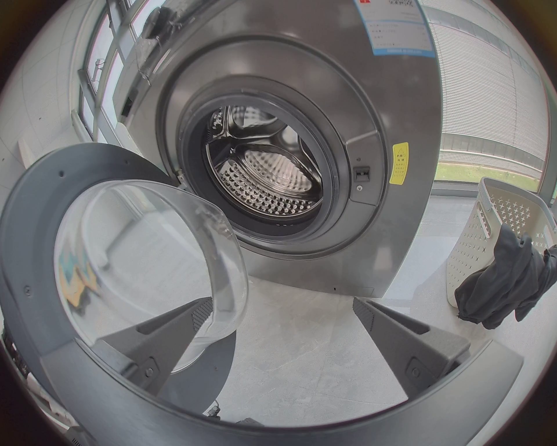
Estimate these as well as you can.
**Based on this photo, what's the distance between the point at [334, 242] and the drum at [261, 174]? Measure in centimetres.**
Around 41.9 centimetres.

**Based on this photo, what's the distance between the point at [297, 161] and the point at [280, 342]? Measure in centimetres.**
Around 63.1 centimetres.

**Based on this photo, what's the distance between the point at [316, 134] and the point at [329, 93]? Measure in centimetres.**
Around 5.0 centimetres.

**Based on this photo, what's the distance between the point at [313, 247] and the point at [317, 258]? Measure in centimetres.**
Around 4.1 centimetres.

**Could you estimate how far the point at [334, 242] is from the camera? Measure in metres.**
Around 0.291 metres.

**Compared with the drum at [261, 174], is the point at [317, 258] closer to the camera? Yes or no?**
Yes.

